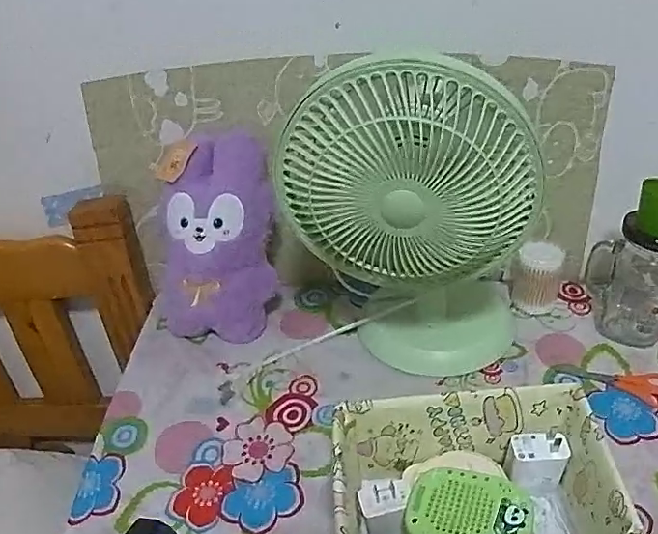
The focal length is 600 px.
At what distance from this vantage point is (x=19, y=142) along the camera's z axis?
66.3 cm

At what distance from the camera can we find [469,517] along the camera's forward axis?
38.0 cm

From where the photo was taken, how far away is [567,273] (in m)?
0.72

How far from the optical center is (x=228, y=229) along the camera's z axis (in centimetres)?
62.2

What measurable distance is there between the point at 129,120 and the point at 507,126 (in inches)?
17.12

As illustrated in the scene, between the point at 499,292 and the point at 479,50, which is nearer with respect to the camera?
the point at 479,50

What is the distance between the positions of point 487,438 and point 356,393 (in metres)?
0.17

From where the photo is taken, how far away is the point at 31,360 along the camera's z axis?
2.651 ft

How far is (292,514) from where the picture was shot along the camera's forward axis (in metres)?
0.47

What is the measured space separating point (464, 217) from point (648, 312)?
27.8 centimetres

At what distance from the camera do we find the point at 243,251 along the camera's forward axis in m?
0.63

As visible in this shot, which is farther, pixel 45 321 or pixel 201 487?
pixel 45 321

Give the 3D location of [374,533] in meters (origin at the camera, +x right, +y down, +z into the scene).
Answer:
(0.031, 0.200, 0.414)

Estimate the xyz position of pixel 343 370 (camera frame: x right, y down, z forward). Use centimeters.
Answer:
(1.5, 10.7, 61.1)

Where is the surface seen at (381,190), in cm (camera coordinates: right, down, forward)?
(3.8, -5.8, 44.5)

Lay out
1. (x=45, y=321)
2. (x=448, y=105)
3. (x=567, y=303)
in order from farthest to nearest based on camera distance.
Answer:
(x=45, y=321) → (x=567, y=303) → (x=448, y=105)

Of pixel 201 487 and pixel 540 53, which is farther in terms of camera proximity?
pixel 540 53

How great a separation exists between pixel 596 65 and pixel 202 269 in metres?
0.48

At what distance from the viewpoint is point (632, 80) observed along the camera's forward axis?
58.5 cm

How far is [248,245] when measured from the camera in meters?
0.63

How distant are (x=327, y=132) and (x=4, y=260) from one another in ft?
1.69

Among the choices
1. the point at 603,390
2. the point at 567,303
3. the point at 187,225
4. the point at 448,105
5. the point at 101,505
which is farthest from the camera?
the point at 567,303

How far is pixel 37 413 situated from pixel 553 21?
0.90 meters
